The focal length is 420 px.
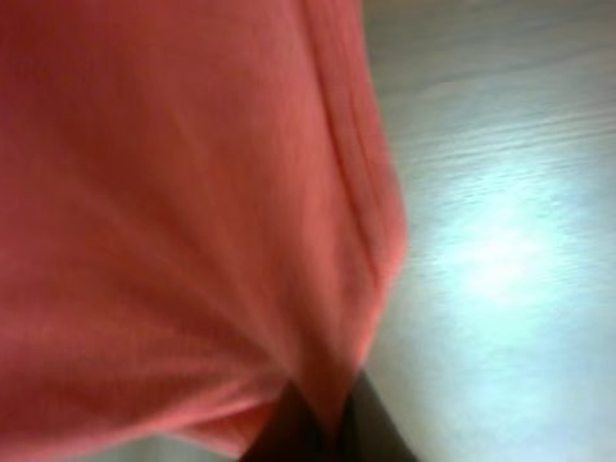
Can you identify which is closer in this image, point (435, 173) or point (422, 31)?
point (422, 31)

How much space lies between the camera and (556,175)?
0.477 ft

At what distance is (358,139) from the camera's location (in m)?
0.136

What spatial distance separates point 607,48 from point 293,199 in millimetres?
110

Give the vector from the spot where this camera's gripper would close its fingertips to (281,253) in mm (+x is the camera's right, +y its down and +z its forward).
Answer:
(-13, -26, 55)

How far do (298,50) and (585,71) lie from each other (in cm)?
9.1

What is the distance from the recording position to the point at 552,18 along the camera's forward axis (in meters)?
0.119

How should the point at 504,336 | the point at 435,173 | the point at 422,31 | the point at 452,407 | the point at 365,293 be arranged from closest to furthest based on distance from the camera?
1. the point at 422,31
2. the point at 435,173
3. the point at 365,293
4. the point at 504,336
5. the point at 452,407

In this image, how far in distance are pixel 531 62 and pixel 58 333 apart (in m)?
0.197

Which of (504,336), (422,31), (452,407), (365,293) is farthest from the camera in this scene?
(452,407)

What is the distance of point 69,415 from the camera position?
0.188 m

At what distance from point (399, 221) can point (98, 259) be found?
0.110 m

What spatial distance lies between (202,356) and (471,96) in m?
0.141

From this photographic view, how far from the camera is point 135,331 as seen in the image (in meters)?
0.168

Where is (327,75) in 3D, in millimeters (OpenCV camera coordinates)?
(6, -47, 125)

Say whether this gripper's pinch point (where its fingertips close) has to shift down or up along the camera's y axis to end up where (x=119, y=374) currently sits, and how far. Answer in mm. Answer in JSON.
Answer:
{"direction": "down", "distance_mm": 26}

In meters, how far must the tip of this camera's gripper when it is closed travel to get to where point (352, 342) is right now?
0.085

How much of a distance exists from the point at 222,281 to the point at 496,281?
0.111 m

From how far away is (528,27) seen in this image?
0.393 ft

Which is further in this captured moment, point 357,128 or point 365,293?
point 365,293

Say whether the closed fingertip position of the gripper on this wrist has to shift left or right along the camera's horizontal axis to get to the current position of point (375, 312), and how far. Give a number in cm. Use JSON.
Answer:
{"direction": "right", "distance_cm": 2.4}

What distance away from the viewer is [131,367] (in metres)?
0.176

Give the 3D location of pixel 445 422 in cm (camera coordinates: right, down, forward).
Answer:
(7.5, 10.3, 22.0)

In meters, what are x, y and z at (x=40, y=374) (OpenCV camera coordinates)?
(-0.111, 0.060, 0.178)

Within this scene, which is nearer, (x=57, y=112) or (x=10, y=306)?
(x=57, y=112)

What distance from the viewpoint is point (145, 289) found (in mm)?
160

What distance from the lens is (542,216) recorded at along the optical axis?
0.154 m
